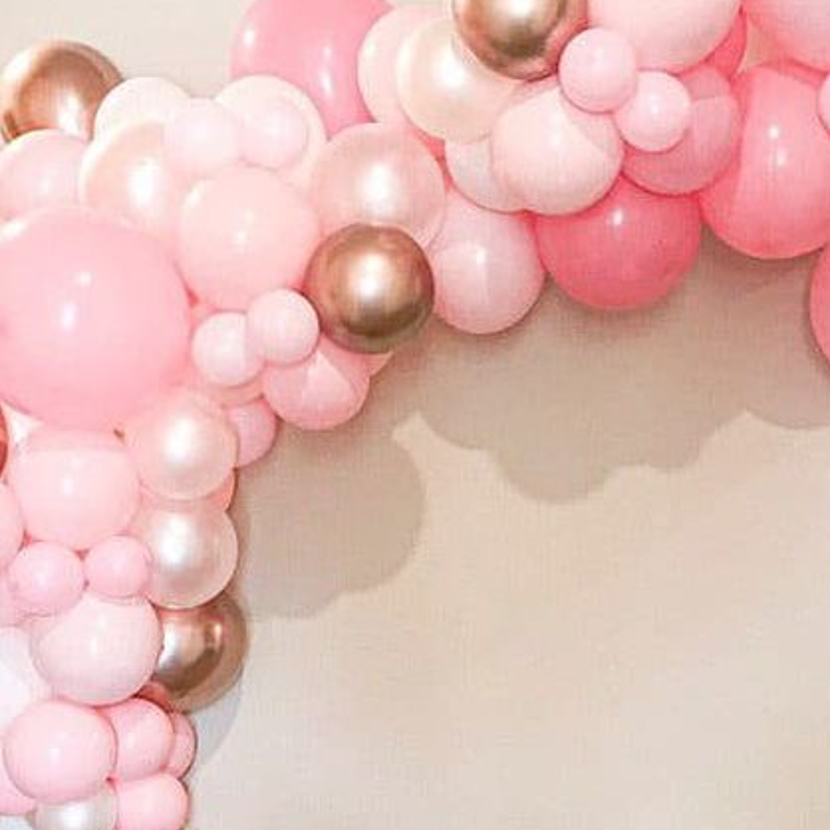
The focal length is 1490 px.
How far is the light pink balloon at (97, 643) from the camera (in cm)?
194.3
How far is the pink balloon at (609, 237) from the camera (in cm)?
203.9
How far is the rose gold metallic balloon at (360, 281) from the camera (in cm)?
189.9
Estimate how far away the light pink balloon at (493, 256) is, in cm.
208.0
